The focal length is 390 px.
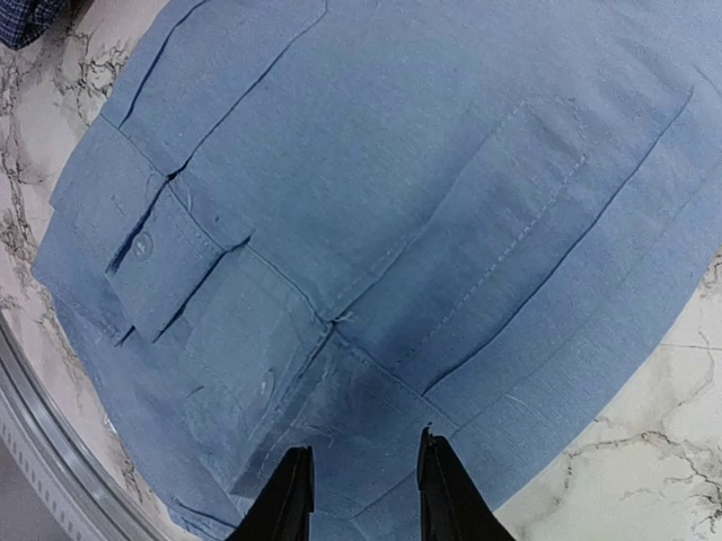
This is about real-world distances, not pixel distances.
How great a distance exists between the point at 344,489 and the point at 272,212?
107mm

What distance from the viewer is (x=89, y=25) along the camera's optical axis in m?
0.19

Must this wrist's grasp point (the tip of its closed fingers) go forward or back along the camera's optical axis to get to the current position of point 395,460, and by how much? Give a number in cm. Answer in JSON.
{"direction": "forward", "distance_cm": 3.2}

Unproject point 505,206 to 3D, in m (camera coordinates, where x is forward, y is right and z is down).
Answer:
(0.114, 0.048, -0.019)

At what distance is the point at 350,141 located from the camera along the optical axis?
130 mm

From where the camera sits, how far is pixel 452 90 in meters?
0.12

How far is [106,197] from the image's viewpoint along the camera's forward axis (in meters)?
0.16

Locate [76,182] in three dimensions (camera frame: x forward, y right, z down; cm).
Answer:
(16.1, -14.1, -4.4)

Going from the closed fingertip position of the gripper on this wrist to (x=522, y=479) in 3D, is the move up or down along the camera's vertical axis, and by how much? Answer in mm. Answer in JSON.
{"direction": "down", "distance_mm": 24}

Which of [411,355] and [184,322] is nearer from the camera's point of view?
[411,355]

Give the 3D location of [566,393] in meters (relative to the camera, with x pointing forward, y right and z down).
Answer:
(0.111, 0.071, 0.042)

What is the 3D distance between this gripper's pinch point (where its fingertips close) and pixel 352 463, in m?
0.04

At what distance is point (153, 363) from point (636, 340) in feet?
0.63

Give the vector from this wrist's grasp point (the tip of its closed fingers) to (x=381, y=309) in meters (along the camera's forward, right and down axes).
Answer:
(0.032, 0.009, -0.039)

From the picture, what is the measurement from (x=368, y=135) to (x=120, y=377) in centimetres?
15.8

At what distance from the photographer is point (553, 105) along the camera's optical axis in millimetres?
107

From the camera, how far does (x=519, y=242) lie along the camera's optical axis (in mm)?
114

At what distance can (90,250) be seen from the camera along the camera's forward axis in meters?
0.16

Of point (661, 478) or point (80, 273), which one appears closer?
point (661, 478)

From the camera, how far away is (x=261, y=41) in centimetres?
14.0

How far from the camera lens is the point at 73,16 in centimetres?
19.9

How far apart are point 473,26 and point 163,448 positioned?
8.42 inches

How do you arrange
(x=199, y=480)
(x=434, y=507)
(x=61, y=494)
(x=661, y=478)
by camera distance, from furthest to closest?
(x=61, y=494) > (x=199, y=480) > (x=661, y=478) > (x=434, y=507)

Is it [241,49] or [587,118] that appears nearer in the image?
[587,118]

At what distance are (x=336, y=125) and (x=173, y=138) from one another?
7.6 centimetres

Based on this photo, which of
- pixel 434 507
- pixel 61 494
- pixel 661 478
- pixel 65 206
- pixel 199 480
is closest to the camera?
pixel 434 507

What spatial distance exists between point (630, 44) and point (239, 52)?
0.15 m
